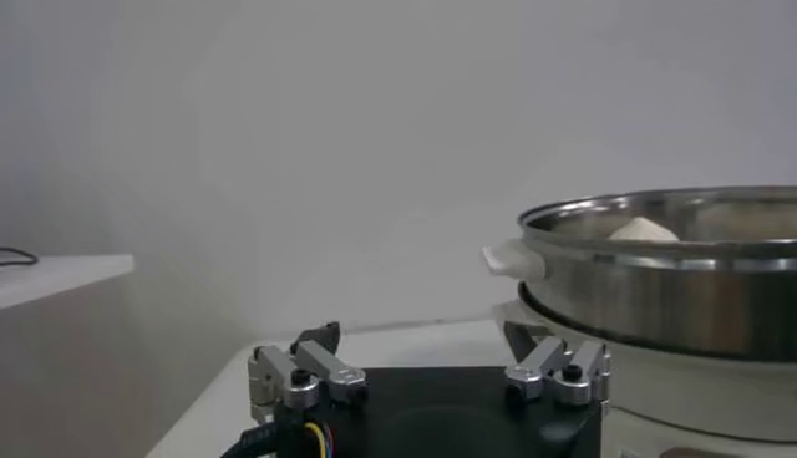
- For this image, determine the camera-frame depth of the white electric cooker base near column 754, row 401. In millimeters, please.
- 241 mm
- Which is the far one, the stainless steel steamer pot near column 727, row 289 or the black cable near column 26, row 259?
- The black cable
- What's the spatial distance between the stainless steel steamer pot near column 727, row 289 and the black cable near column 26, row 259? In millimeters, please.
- 825 mm
